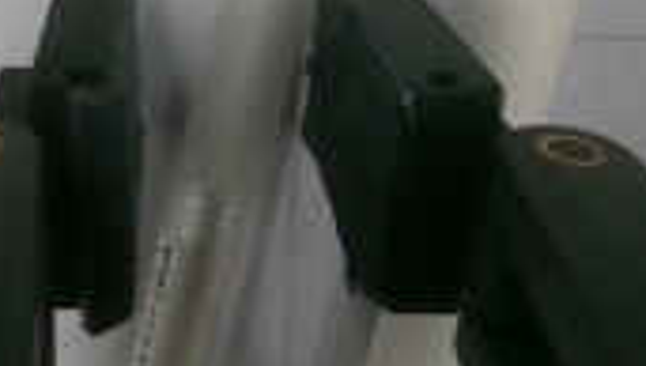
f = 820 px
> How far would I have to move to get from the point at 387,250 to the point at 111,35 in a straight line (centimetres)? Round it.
The distance separating the point at 387,250 and the point at 111,35 is roughly 3 centimetres.
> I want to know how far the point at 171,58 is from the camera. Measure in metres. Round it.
The point at 171,58 sits 0.10 metres from the camera.
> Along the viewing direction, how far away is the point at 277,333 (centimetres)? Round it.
Looking through the camera, the point at 277,333 is about 12 centimetres away.
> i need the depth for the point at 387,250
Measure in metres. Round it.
Measured from the camera, the point at 387,250 is 0.08 metres away.
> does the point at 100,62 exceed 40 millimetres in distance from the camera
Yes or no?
yes
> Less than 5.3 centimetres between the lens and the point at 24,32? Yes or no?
no
